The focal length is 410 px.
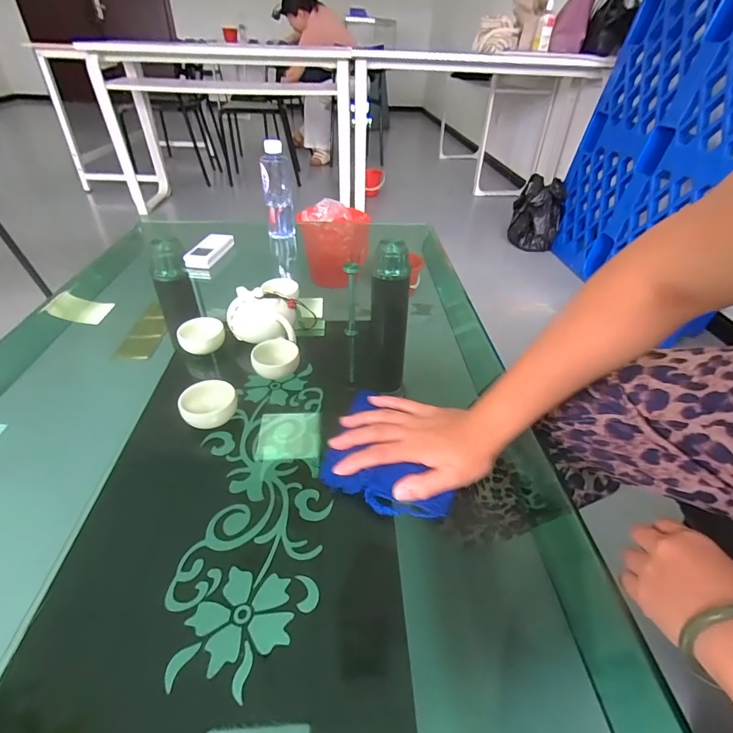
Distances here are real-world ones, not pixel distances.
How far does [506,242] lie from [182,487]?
1854mm

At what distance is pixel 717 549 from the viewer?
0.943 feet

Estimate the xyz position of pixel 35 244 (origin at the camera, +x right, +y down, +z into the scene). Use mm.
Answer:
(-1442, -532, 1780)

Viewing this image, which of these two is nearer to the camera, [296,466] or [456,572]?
[296,466]

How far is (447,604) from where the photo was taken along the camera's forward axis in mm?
700

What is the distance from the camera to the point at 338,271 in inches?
63.26

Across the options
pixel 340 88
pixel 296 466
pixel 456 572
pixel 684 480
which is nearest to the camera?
pixel 684 480

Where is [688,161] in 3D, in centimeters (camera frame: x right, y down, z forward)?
(108.5, -69.2, 137.7)

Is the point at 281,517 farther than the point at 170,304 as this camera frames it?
No

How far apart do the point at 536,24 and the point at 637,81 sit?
0.560m

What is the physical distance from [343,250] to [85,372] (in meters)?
0.909

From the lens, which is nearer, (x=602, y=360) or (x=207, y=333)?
(x=602, y=360)

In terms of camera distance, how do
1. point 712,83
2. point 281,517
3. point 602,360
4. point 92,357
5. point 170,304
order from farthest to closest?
point 712,83
point 92,357
point 170,304
point 281,517
point 602,360

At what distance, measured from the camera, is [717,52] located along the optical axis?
132.5 centimetres

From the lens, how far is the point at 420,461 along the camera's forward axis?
38.4cm

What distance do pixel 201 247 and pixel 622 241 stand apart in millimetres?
1594

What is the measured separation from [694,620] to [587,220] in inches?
79.26

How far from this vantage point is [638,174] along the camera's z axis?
5.159 ft

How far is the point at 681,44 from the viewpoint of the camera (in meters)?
1.532

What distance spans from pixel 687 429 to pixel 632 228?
4.919 feet

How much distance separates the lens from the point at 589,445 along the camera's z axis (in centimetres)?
46.2

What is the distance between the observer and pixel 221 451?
0.620m

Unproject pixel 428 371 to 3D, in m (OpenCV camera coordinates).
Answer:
(0.178, 0.015, 1.167)
